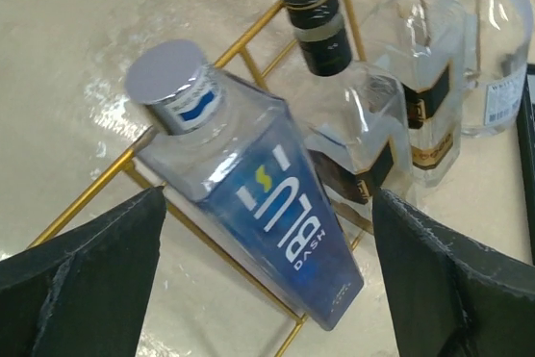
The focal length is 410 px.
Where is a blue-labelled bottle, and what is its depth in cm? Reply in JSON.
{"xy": [225, 152], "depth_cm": 17.2}
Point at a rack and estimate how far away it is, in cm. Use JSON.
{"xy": [123, 165], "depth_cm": 19.3}
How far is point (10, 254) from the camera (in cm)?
35.0
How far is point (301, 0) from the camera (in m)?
0.212
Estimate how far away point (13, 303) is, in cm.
6.6
